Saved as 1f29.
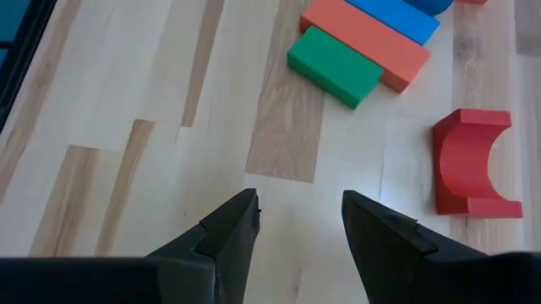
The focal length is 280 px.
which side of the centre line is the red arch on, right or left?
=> right
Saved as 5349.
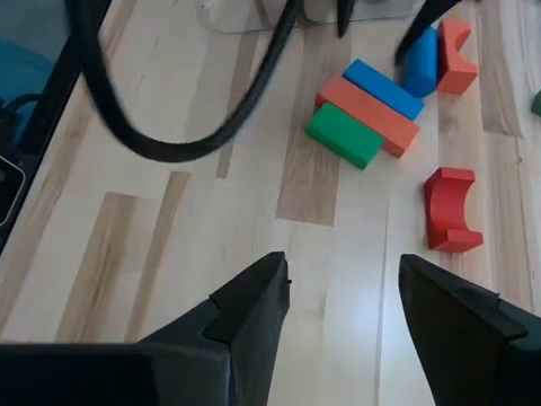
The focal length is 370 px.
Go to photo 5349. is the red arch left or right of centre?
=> right
